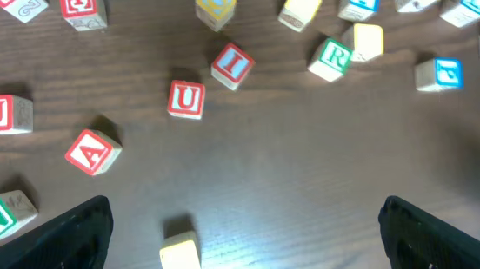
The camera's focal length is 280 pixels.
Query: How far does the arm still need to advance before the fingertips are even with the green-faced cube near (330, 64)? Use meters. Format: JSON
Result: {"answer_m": 0.201}
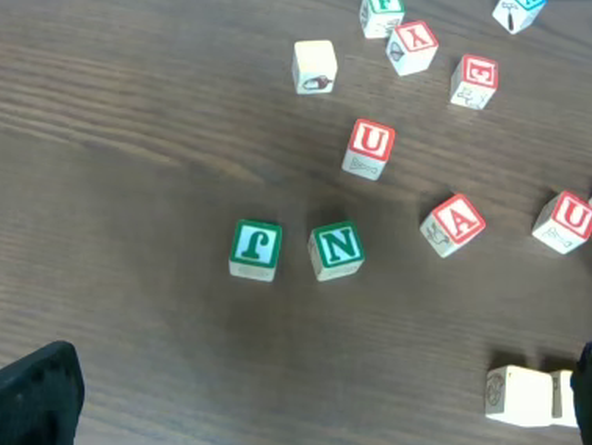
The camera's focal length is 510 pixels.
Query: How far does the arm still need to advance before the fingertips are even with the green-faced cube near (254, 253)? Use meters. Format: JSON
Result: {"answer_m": 0.206}
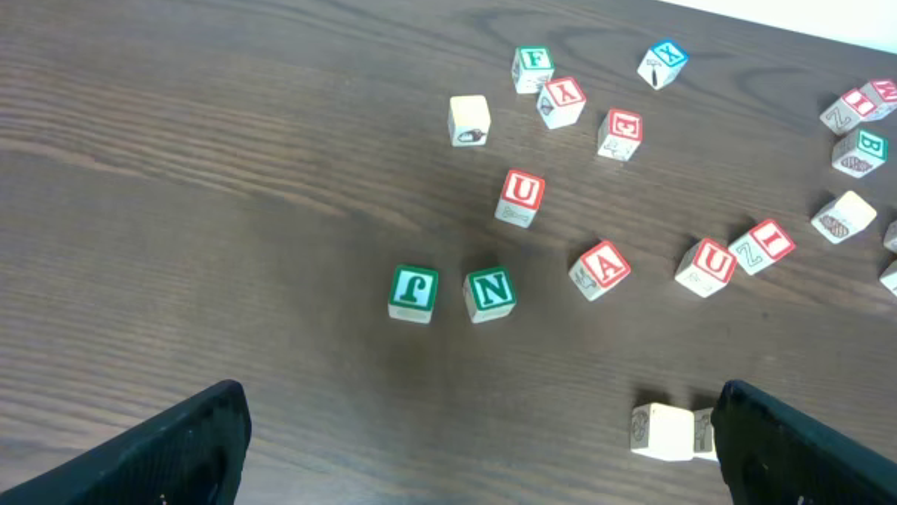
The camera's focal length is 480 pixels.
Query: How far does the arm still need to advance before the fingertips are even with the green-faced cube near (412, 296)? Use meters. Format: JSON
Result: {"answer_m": 0.206}
